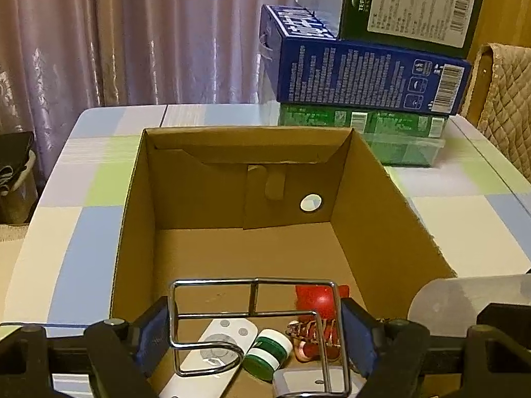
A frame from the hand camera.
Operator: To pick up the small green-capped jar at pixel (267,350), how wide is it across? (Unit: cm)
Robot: That'd be about 3.1 cm.
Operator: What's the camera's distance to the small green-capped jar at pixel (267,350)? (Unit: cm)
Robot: Maybe 29.4 cm.
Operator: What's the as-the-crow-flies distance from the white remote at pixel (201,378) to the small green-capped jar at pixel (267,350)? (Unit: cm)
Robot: Around 5.8 cm.
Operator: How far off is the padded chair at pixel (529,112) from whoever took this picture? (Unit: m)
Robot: Roughly 0.717 m.
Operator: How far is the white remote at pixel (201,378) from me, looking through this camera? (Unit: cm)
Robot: 28.0 cm.
